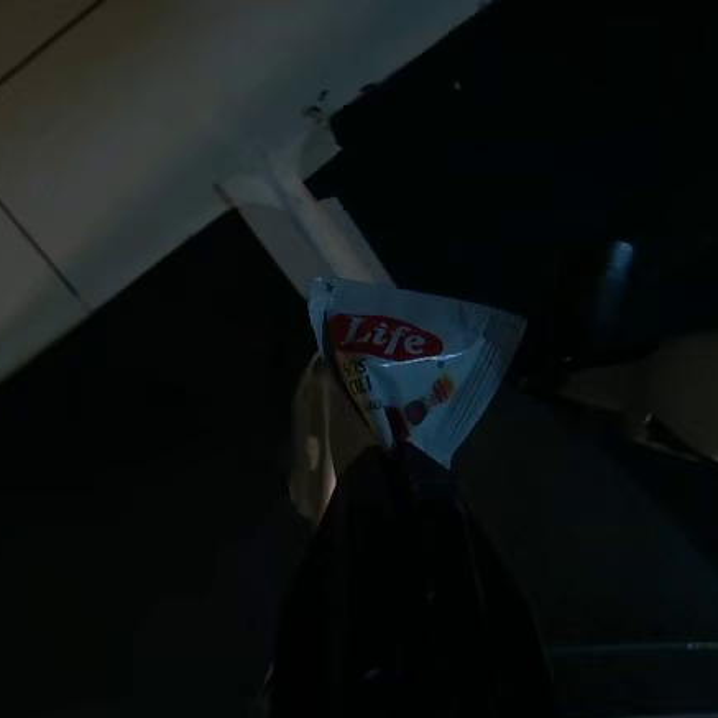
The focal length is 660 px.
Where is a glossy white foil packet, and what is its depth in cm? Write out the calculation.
Location: (409, 370)
Endpoints: (313, 332), (493, 395)
Apparent size = sqrt((493 - 313)^2 + (395 - 332)^2) = 191 px
Physical size: about 3.6 cm
Distance = focal length * physical size / apparent size = 660 * 3.6 / 191 = 12.4 cm
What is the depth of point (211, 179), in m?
0.505
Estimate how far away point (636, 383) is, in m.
0.441
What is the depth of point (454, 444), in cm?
11.4
